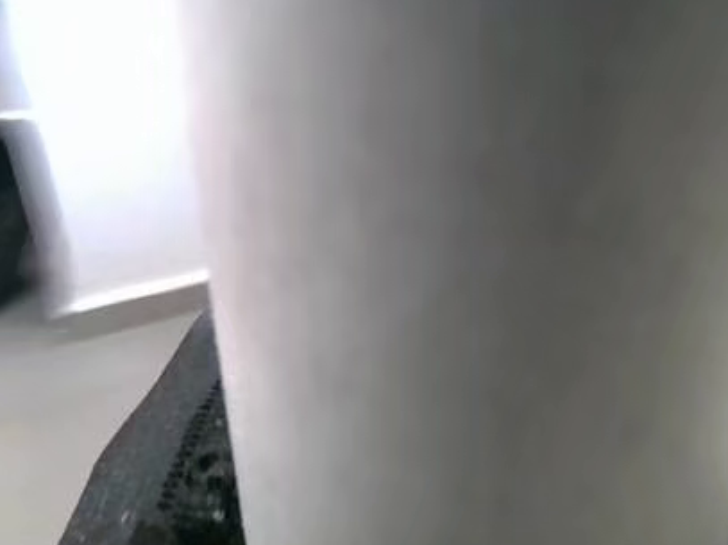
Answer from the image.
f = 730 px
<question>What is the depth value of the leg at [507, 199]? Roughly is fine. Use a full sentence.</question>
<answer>Measured from the camera, the leg at [507, 199] is 5 centimeters away.</answer>
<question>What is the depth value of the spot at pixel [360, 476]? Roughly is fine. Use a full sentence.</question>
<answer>Measured from the camera, the spot at pixel [360, 476] is 6 centimeters away.</answer>
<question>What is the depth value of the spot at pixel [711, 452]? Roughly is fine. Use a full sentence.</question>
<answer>Measured from the camera, the spot at pixel [711, 452] is 6 centimeters away.</answer>
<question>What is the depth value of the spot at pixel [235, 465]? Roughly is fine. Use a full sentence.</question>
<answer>Measured from the camera, the spot at pixel [235, 465] is 7 centimeters away.</answer>
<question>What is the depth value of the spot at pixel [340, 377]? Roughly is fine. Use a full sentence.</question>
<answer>Measured from the camera, the spot at pixel [340, 377] is 6 centimeters away.</answer>
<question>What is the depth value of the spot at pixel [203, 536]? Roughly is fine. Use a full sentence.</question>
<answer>Measured from the camera, the spot at pixel [203, 536] is 6 centimeters away.</answer>
